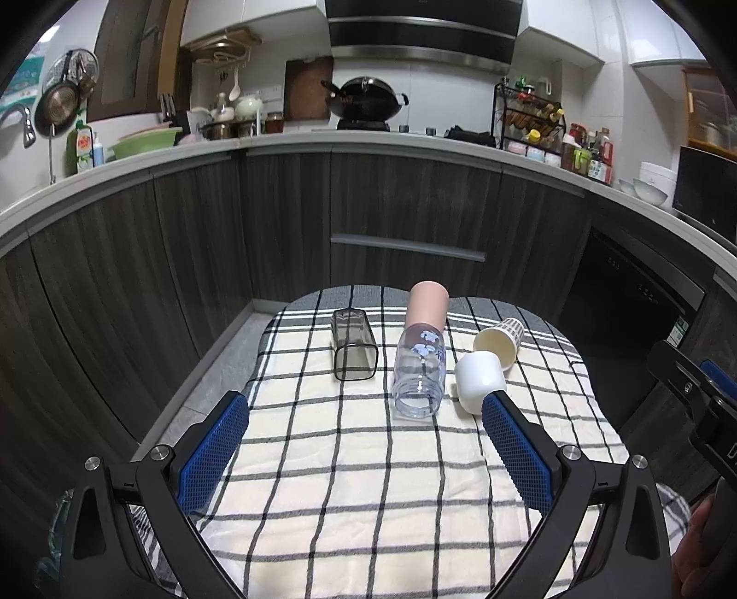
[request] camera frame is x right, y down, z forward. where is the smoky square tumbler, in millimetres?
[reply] (-15, 39, 353)
